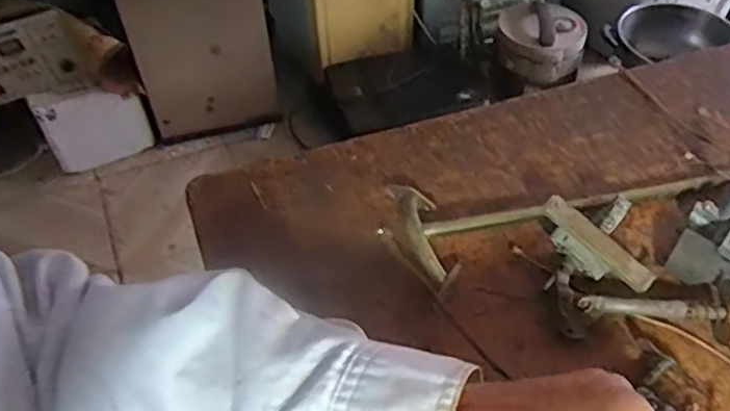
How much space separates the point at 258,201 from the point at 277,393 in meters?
0.205

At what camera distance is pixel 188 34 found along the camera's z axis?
54.48 inches

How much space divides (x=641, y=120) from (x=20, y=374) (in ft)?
1.405

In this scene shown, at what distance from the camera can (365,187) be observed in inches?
17.80

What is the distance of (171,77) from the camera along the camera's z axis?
145.5 cm

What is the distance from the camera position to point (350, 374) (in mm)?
268

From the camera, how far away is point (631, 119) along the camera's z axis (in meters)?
0.493

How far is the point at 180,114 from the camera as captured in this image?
1.522 meters

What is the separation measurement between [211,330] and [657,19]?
1.724 m

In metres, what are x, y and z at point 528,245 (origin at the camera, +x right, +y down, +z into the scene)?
(0.107, 0.026, 0.422)

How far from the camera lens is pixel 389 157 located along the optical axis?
477 millimetres

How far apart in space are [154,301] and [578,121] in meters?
0.332

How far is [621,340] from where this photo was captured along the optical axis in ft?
1.225

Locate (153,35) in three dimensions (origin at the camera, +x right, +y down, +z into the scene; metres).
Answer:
(-0.410, -0.333, 1.379)

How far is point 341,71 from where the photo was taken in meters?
1.603

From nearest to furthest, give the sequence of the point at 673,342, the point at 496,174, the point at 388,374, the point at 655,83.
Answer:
the point at 388,374 → the point at 673,342 → the point at 496,174 → the point at 655,83

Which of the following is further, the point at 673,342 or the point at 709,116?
the point at 709,116

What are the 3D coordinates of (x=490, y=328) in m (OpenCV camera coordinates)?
(0.075, 0.073, 0.386)

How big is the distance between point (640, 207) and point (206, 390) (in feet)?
0.989

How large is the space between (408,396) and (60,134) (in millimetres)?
1429

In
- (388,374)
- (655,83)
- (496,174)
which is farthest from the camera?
(655,83)

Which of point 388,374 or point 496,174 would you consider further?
point 496,174
